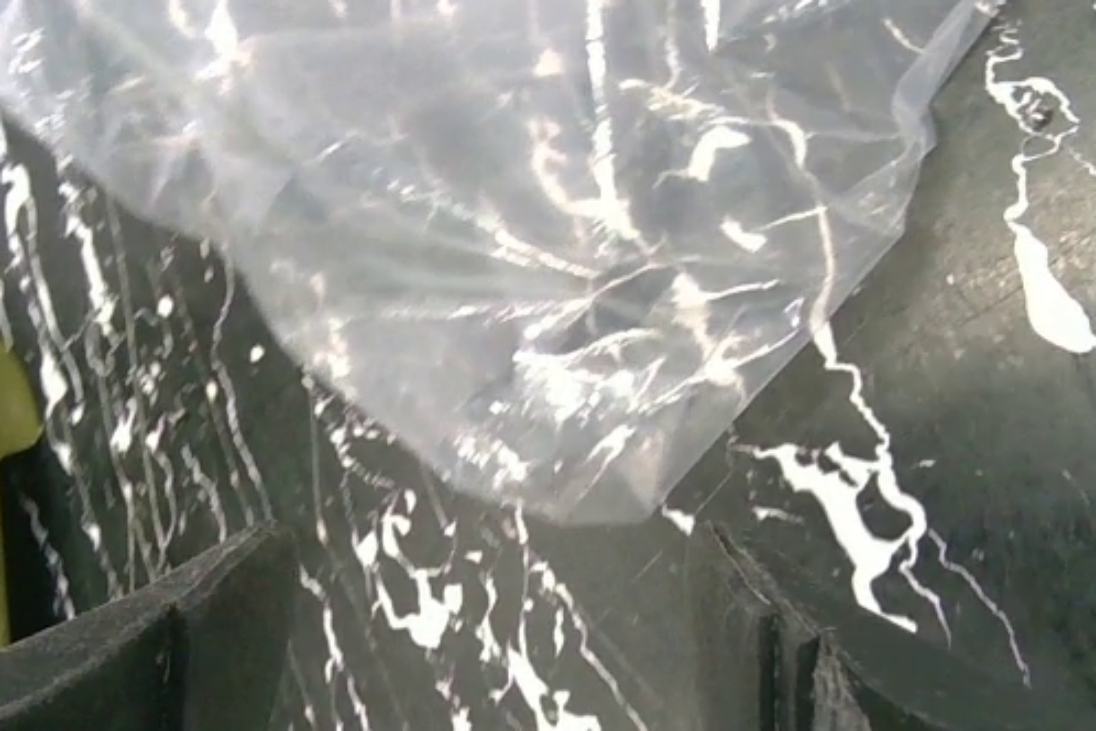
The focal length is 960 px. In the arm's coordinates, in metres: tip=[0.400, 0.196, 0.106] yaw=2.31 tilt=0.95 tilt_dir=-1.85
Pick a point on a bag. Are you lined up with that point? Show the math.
Bag: pixel (529, 119)
Where the gripper would land if lowered straight down: (726, 470)
Offset right in the image ~ -0.054 m
Offset up in the image ~ 0.085 m
Image right, in the arm's axes = (cos(yaw), sin(yaw)) = (cos(2.31), sin(2.31)) = (-0.674, 0.739)
Image up, in the arm's axes = (-sin(yaw), cos(yaw)) = (-0.739, -0.674)
Move = offset right * image right + offset up * image up = -0.054 * (-0.674, 0.739) + 0.085 * (-0.739, -0.674) = (-0.026, -0.097) m
Target = tip + move = (0.400, 0.196) + (-0.026, -0.097) = (0.374, 0.099) m
Length of the move = sqrt((-0.026)**2 + (-0.097)**2) = 0.100 m
Lined up (within 0.02 m)? 0.100 >= 0.02, so no
